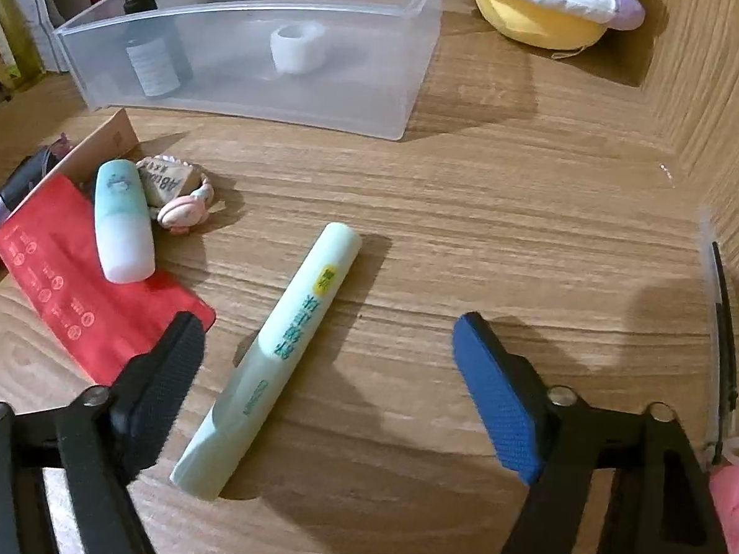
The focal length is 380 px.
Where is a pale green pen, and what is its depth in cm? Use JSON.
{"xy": [281, 348], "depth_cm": 11.3}
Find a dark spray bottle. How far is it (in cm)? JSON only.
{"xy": [147, 44], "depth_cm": 19.3}
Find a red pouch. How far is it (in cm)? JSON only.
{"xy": [85, 286], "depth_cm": 13.4}
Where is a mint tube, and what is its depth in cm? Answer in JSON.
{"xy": [123, 221], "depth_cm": 14.1}
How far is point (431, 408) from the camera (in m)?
0.107
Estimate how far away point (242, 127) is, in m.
0.213
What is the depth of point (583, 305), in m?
0.121
